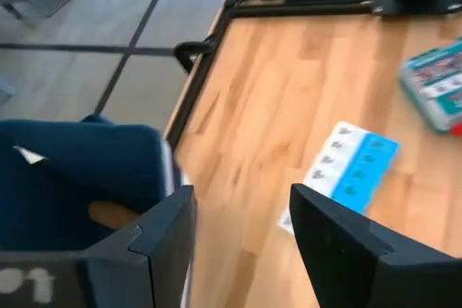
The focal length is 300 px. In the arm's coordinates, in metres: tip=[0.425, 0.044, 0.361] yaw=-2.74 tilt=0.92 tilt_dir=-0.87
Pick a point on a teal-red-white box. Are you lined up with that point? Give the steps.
Teal-red-white box: pixel (454, 78)
Going straight down, the gripper lands at: (321, 282)
Offset right in the image ≈ 0.222 m
Offset up in the image ≈ 0.244 m
Image right, in the arm's axes = (cos(yaw), sin(yaw)) = (cos(-2.74), sin(-2.74)) = (-0.920, -0.391)
Image up, in the arm's axes = (-sin(yaw), cos(yaw)) = (0.391, -0.920)
Move = offset right × image right + offset up × image up = 0.222 × (-0.920, -0.391) + 0.244 × (0.391, -0.920) = (-0.109, -0.311) m
New position = tip + move = (0.425, 0.044) + (-0.109, -0.311) = (0.316, -0.267) m
Distance to move = √((-0.109)² + (-0.311)²) = 0.330 m
Lined up (within 0.02 m)? 0.330 ≥ 0.02, so no
